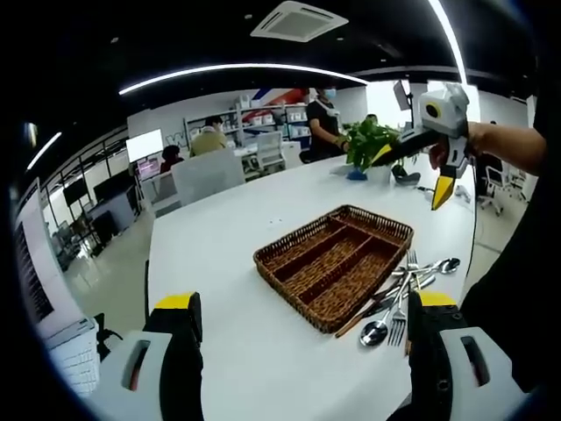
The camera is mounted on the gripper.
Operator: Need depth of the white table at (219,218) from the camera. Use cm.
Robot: Estimated at 73.6 cm.
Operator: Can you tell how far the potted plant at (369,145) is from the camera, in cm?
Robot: Its depth is about 78.1 cm.
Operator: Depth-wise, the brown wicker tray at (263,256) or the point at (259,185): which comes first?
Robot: the brown wicker tray at (263,256)
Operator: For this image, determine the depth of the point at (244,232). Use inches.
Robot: Roughly 24.2 in.
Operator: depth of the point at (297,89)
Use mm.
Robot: 5477 mm, roughly.
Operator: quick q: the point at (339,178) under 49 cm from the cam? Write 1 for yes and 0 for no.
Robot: 0
